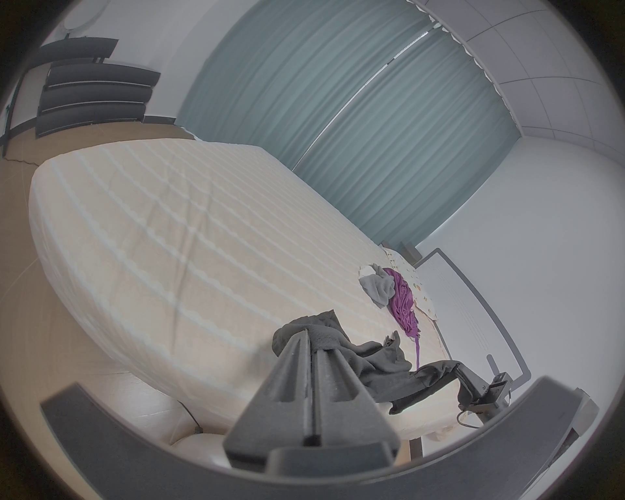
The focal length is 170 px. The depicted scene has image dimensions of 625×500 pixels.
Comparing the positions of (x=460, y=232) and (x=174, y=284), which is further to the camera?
(x=460, y=232)

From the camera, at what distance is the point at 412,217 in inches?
69.50

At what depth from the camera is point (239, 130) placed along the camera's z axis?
1471mm

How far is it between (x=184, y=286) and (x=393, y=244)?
6.977 ft

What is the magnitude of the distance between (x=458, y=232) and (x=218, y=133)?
281.0 centimetres

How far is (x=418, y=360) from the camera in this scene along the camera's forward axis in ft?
1.919

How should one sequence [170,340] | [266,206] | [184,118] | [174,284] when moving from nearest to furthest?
[170,340] → [174,284] → [266,206] → [184,118]

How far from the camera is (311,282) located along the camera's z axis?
1.608 feet

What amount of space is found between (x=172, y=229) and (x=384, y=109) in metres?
1.880

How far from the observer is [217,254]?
13.01 inches

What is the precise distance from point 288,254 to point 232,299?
0.805 ft

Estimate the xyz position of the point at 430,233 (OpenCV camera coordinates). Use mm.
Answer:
(1456, -196, 1805)

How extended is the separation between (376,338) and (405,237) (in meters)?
1.735

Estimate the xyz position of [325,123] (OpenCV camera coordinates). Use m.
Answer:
(0.131, -1.205, 1.384)

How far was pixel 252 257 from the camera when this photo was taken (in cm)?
39.5

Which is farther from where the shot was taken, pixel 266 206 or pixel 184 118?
pixel 184 118

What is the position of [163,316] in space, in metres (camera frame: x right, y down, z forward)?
(-0.214, 0.096, 0.185)

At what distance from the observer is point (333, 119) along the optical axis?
1.352 meters

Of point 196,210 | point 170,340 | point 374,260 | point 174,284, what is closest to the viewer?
point 170,340

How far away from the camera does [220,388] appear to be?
178 mm

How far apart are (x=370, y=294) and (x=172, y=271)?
677 mm

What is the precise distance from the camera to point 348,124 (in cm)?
136.6

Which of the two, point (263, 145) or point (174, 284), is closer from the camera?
point (174, 284)
